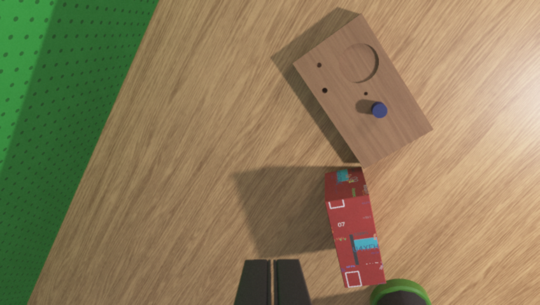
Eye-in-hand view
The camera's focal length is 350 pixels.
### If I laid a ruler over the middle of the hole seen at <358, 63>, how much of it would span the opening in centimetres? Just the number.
4.7

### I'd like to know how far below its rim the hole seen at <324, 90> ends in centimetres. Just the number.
1.1

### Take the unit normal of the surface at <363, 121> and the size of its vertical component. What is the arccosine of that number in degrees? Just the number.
0

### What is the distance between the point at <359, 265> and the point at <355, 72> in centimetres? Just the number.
23.8

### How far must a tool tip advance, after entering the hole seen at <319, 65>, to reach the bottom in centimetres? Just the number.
0.4

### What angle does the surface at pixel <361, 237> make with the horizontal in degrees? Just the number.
0

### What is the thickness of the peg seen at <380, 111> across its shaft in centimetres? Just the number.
1.8

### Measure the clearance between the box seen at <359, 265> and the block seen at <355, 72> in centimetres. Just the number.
0.5

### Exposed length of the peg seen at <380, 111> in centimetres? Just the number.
1.6

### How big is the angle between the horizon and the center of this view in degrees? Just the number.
69

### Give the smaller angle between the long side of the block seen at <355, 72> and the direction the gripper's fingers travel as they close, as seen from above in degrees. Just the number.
55

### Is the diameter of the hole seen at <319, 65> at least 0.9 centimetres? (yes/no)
No.

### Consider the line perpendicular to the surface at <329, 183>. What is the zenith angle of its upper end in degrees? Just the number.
90

